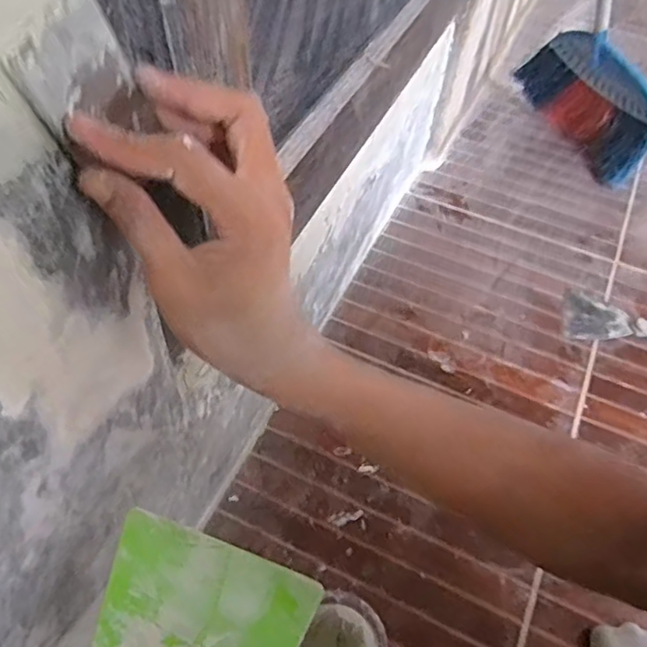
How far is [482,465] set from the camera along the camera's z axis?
30.8cm

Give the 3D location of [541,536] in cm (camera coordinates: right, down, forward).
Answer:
(12.3, 12.1, 32.8)

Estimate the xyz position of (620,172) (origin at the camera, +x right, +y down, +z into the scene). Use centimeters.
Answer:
(53.0, -26.7, 107.5)

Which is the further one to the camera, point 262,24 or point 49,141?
point 262,24

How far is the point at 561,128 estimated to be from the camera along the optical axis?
3.855 feet

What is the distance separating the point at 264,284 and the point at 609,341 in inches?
28.71

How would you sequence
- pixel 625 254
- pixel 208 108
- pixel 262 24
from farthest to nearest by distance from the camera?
pixel 625 254, pixel 262 24, pixel 208 108

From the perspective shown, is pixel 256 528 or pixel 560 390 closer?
pixel 256 528

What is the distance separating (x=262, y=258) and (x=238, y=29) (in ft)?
0.489

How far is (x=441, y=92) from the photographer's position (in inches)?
38.64

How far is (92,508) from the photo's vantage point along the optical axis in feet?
1.246

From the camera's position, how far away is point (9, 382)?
0.856 feet

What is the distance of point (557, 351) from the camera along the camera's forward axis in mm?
830

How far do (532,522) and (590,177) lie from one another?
3.086 ft

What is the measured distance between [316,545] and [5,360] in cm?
45.9

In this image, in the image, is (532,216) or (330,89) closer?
(330,89)

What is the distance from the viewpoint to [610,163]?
1.074 m

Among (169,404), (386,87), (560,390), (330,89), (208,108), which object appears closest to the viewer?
(208,108)

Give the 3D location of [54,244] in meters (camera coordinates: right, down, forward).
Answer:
(-0.119, -0.034, 0.256)

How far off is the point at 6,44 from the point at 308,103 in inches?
11.66

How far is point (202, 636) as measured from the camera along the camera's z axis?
0.313 m

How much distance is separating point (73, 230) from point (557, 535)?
29.9 cm

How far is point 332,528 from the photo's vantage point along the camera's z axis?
25.28 inches
